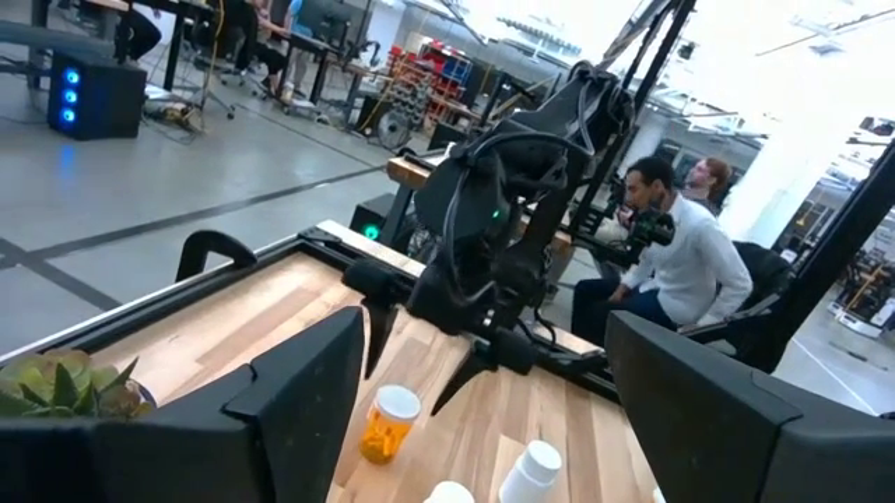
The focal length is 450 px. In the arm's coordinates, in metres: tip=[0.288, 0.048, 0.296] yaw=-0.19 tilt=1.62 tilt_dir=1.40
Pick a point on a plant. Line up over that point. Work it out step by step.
Plant: pixel (53, 386)
Spot straight below the gripper: below the image
Gap right in the image ≈ -0.192 m
Gap up in the image ≈ 0.132 m
Image right, in the arm's axes = (cos(yaw), sin(yaw)) = (cos(-0.19), sin(-0.19)) = (0.982, -0.189)
Image up, in the arm's axes = (-sin(yaw), cos(yaw)) = (0.189, 0.982)
Move = gap right * image right + gap up * image up = -0.192 * (0.982, -0.189) + 0.132 * (0.189, 0.982) = (-0.164, 0.166) m
New position = tip + move = (0.288, 0.048) + (-0.164, 0.166) = (0.124, 0.214) m
Length of the move = sqrt((-0.164)^2 + 0.166^2) = 0.233 m
Lined up to begin with (within 0.02 m)? 0.233 >= 0.02, so no
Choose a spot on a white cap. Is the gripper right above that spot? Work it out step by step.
White cap: pixel (541, 460)
Spot straight below the gripper: below the image
Gap right in the image ≈ 0.173 m
Gap up in the image ≈ 0.264 m
Image right, in the arm's axes = (cos(yaw), sin(yaw)) = (cos(-0.19), sin(-0.19)) = (0.982, -0.189)
Image up, in the arm's axes = (-sin(yaw), cos(yaw)) = (0.189, 0.982)
Move = gap right * image right + gap up * image up = 0.173 * (0.982, -0.189) + 0.264 * (0.189, 0.982) = (0.220, 0.227) m
New position = tip + move = (0.288, 0.048) + (0.220, 0.227) = (0.508, 0.275) m
Length of the move = sqrt(0.220^2 + 0.227^2) = 0.316 m
Lined up (within 0.02 m)? 0.316 >= 0.02, so no
